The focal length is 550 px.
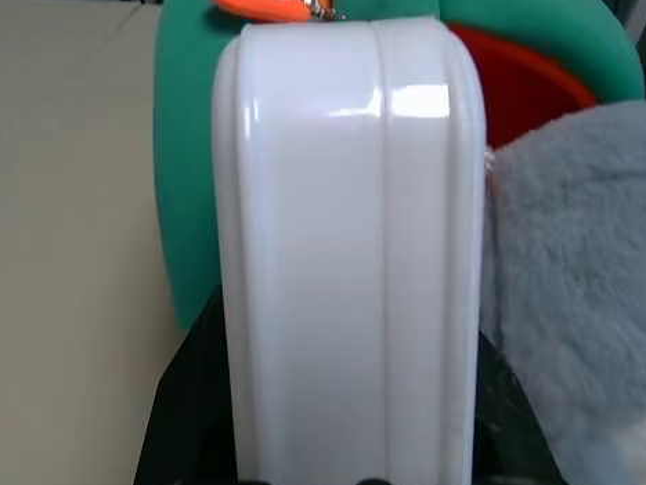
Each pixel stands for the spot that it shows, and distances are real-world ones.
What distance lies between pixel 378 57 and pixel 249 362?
0.132ft

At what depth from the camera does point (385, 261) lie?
66 mm

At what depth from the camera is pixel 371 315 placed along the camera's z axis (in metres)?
0.067

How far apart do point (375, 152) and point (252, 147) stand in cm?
1.4

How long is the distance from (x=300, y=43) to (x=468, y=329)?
4.0 cm

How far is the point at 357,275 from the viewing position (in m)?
0.066

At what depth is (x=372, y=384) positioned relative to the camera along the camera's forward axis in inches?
2.69

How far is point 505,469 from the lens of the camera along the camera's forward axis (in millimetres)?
70

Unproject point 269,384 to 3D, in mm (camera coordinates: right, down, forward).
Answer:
(-7, 18, 67)

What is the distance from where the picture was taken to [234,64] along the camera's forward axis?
6.5 cm

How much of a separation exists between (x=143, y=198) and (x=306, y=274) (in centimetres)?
40.0

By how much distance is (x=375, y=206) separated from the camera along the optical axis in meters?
0.065

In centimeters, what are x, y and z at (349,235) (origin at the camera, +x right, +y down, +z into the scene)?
(0.3, -0.1, 6.5)

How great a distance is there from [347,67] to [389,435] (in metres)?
0.046

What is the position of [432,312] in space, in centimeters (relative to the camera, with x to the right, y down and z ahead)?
(1.3, 0.9, 6.7)

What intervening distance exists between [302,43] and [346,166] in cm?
1.6

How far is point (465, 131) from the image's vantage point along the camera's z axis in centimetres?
6.4

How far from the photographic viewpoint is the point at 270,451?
68 mm
